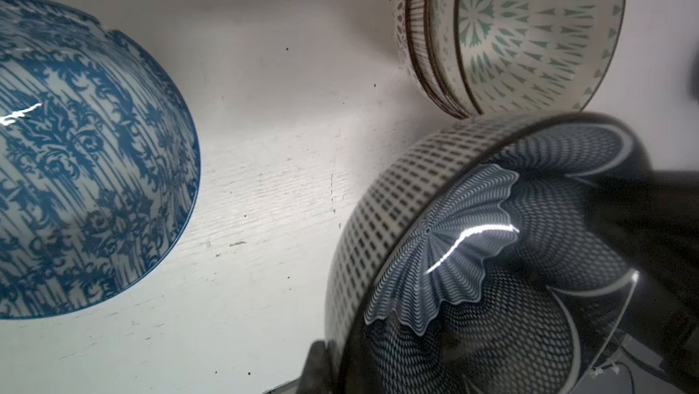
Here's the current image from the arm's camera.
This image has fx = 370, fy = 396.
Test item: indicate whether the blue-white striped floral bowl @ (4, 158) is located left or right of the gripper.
left
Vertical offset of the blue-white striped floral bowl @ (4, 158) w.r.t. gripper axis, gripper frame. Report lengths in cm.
up 0.6 centimetres
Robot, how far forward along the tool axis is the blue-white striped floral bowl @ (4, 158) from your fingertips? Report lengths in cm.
8.9 centimetres
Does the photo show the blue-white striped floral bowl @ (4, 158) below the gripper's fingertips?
no
